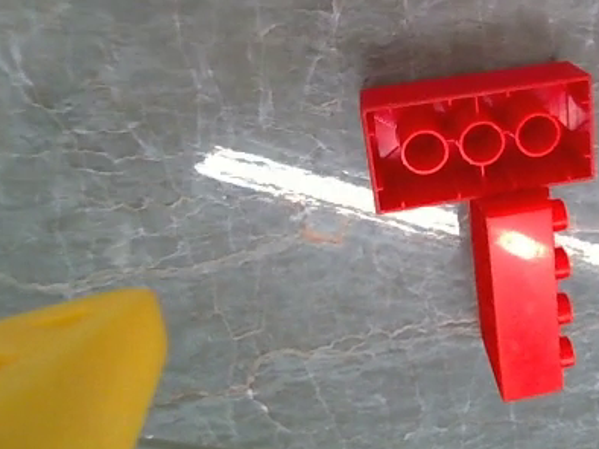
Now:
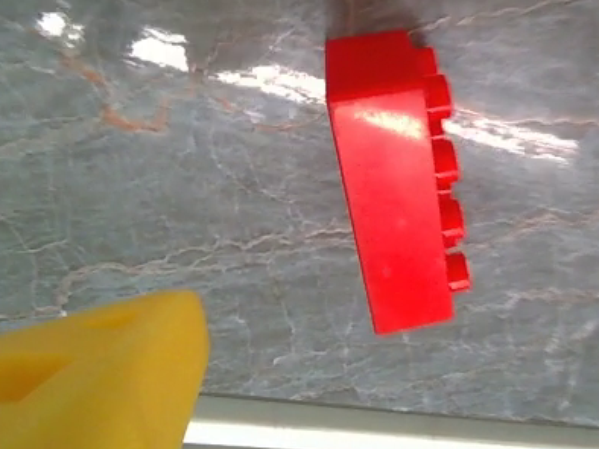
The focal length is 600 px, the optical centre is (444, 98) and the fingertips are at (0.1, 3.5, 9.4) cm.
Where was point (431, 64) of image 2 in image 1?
[544, 189]
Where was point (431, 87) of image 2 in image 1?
[555, 207]
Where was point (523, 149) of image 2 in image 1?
out of view
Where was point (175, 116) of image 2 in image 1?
[351, 231]
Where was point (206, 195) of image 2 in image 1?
[366, 293]
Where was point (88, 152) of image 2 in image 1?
[287, 260]
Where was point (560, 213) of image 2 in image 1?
out of view
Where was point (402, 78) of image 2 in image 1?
[534, 200]
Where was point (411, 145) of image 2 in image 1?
[539, 249]
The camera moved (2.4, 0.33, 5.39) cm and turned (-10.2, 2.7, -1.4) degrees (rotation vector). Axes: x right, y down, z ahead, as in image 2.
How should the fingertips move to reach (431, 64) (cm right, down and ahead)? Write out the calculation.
In image 1: (544, 189)
Lens distortion: small
Without the rotation = (544, 189) rotated by (10.2, -2.7, 1.4) degrees = (513, 83)
Shift in x = 513 - 431 = 82 px
Pixels from centre = 513 - 444 = 69 px
Depth = (focal length * move right - pixels from centre * move ahead) / shift = (600 * 2.4 - 69 * 5.39) / 82 = (1440 - 371.91) / 82 = 1068.09 / 82 = 13.0 cm
Right of the camera = (x - centre x) * depth / focal length = (431 - 444) * 13.0 / 600 = -0.3 cm
Down from the camera = (y - centre y) * depth / focal length = (64 - 98) * 13.0 / 600 = -0.7 cm
Offset = (right, down, depth) - fingertips = (-0.3, -0.7, 13.0) - (0.1, 3.5, 9.4) = (-0.4, -4.2, 3.6) cm
Between the fingers? no
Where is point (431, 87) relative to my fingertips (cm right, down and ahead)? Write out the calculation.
In image 1: (555, 207)
Lens distortion: small
Without the rotation = (555, 207) rotated by (10.2, -2.7, 1.4) degrees = (523, 101)
Shift in x = 523 - 431 = 92 px
Pixels from centre = 523 - 444 = 79 px
Depth = (focal length * move right - pixels from centre * move ahead) / shift = (600 * 2.4 - 79 * 5.39) / 92 = (1440 - 425.81) / 92 = 1014.19 / 92 = 11.0 cm
Right of the camera = (x - centre x) * depth / focal length = (431 - 444) * 11.0 / 600 = -0.2 cm
Down from the camera = (y - centre y) * depth / focal length = (87 - 98) * 11.0 / 600 = -0.2 cm
Offset = (right, down, depth) - fingertips = (-0.2, -0.2, 11.0) - (0.1, 3.5, 9.4) = (-0.3, -3.7, 1.6) cm
Between the fingers? no
